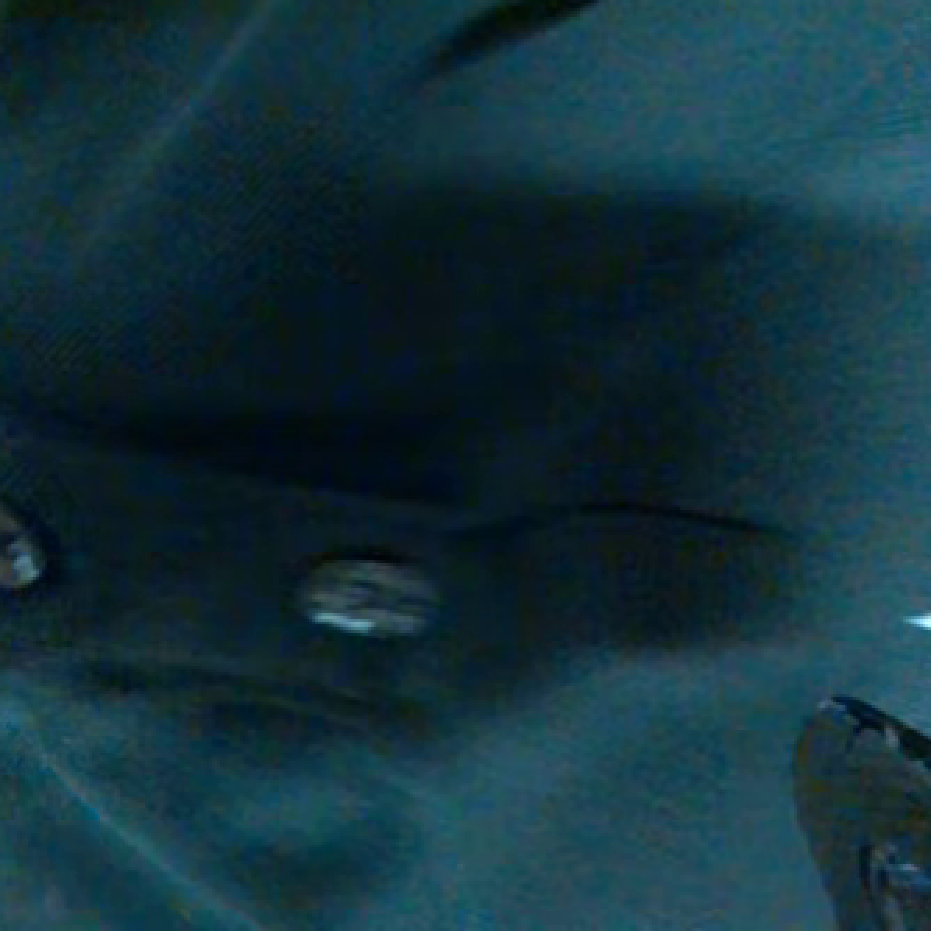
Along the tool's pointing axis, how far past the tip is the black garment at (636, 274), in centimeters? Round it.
8 centimetres
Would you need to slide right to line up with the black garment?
Yes
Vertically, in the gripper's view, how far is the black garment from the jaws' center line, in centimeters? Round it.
3 centimetres up
